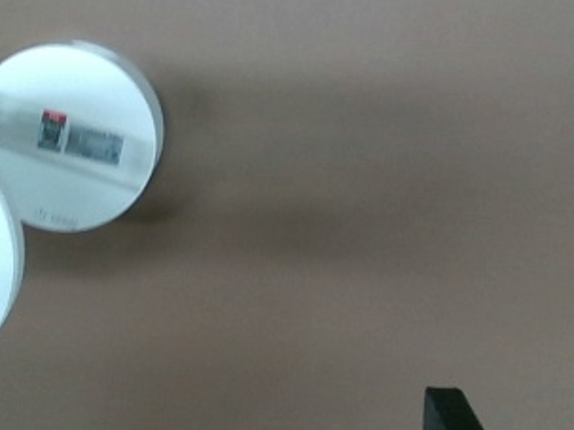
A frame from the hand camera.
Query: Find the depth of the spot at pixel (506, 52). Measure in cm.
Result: 47.3 cm
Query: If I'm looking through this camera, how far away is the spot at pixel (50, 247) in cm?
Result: 50.1 cm
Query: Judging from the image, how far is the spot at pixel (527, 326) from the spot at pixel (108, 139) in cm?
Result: 31.8 cm
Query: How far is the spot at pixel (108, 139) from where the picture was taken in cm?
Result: 44.9 cm
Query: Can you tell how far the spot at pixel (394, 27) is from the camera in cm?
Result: 46.4 cm
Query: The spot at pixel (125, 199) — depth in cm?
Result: 45.9 cm
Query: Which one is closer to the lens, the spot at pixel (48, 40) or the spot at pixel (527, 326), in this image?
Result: the spot at pixel (48, 40)
